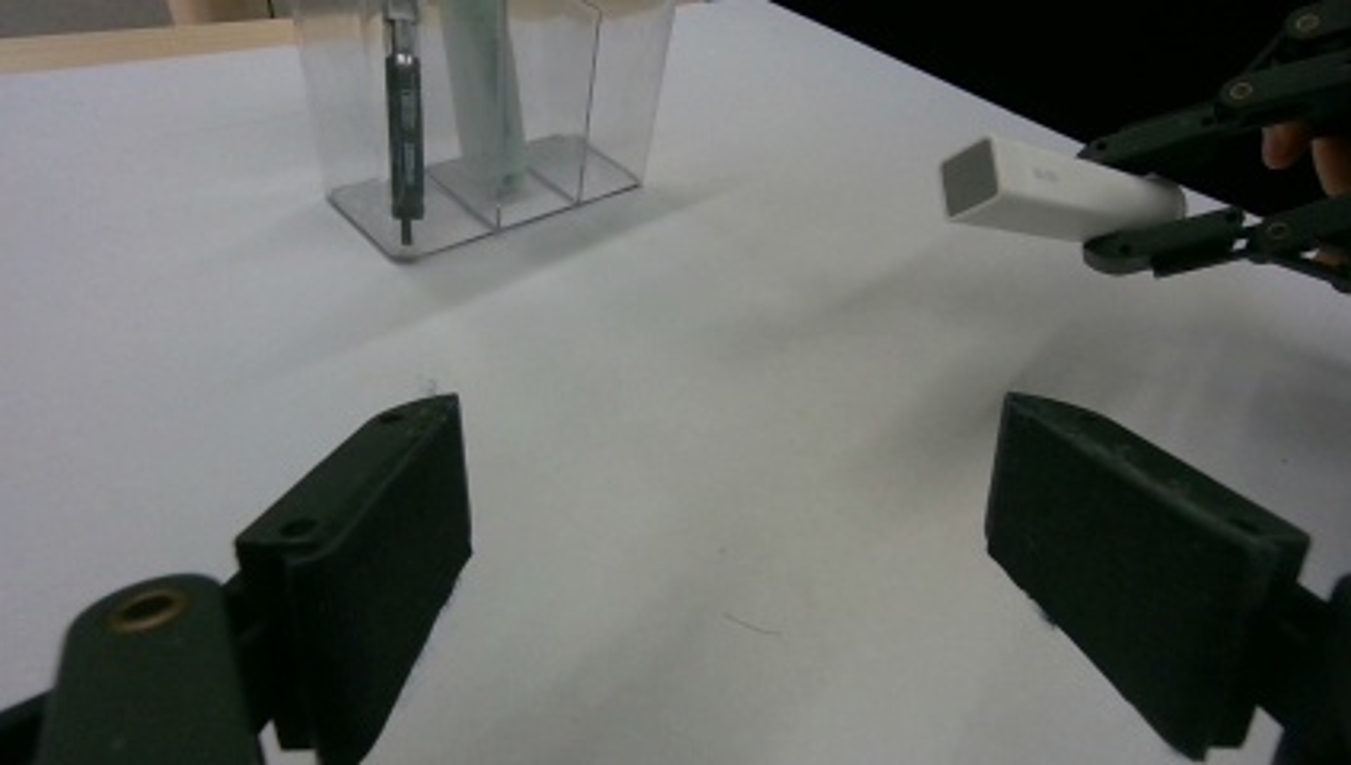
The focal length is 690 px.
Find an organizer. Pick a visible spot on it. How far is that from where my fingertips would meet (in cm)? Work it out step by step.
Where the fingertips would meet: pixel (734, 429), depth: about 11.4 cm
Organizer: pixel (485, 100), depth: about 23.2 cm
Forward = object depth - fingertip depth = 23.2 - 11.4 = 11.8 cm
Right of the fingertips: about -7.3 cm
Down from the fingertips: about -10.3 cm
Total distance = sqrt(forward^2 + right^2 + down^2) = sqrt(11.8^2 + (-7.3)^2 + (-10.3)^2) = 17.3 cm
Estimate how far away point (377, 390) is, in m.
0.21
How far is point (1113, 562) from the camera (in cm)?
7.7
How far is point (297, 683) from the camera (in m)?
0.07
